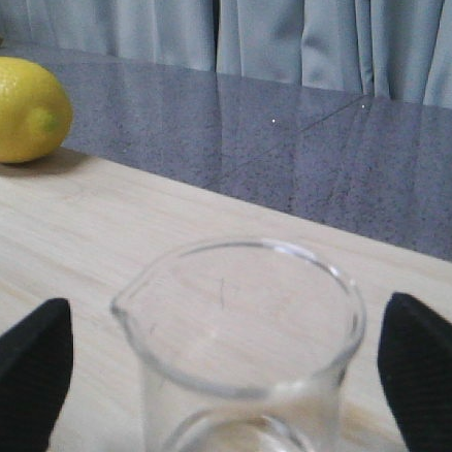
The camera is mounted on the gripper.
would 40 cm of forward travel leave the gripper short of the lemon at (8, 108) No.
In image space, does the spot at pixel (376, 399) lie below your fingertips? Yes.
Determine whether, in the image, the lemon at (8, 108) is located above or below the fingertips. Above.
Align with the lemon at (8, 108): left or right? Left.
